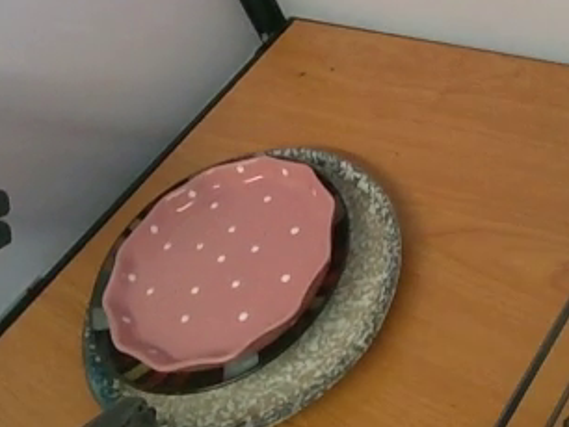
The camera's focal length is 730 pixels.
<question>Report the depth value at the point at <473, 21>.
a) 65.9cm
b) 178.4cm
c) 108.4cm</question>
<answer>a)</answer>
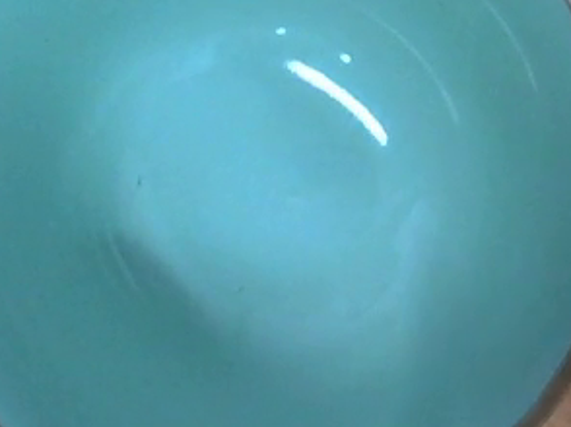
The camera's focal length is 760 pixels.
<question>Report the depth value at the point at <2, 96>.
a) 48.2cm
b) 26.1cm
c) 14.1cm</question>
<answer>c)</answer>
